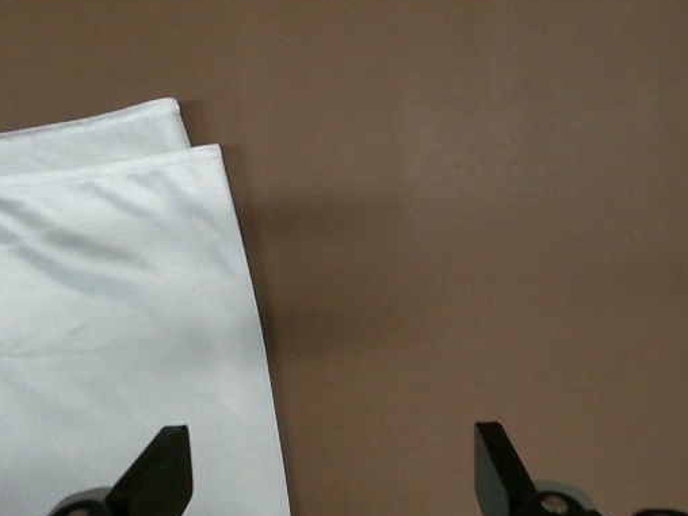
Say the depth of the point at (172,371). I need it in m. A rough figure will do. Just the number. 0.43
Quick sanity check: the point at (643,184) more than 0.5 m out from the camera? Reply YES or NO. NO
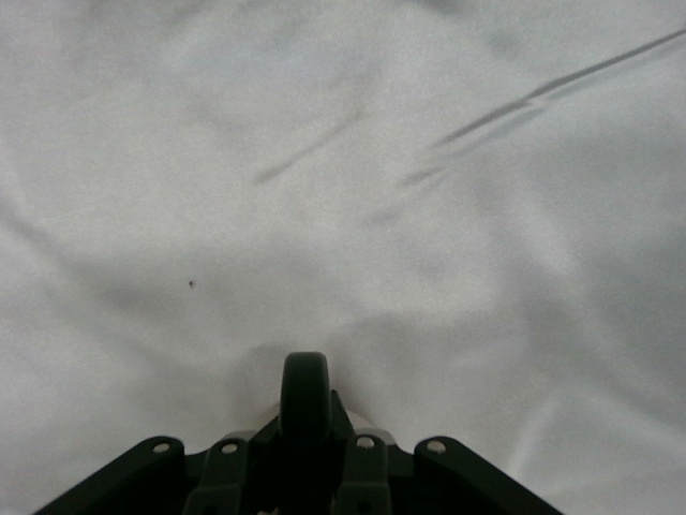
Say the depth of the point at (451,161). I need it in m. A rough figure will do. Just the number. 0.19
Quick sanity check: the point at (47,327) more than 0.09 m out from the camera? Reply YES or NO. YES
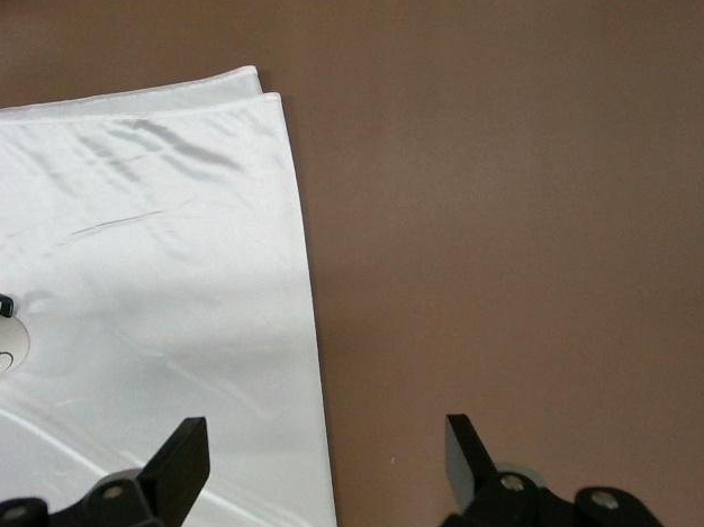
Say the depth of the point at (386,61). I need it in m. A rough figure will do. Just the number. 0.57
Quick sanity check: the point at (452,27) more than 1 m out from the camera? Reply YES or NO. NO
